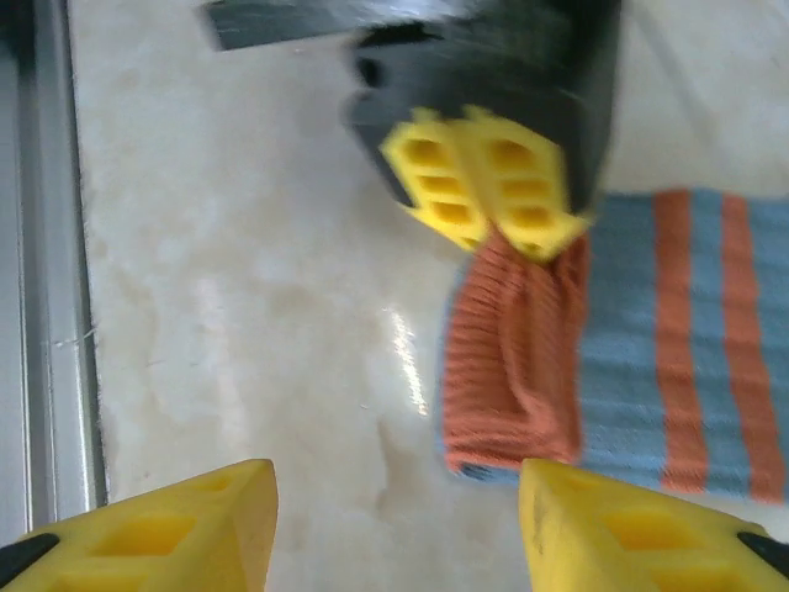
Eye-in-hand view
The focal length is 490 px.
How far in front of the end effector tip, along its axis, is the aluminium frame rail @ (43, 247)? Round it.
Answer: 9 cm ahead.
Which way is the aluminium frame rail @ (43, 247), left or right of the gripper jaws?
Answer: That's left.
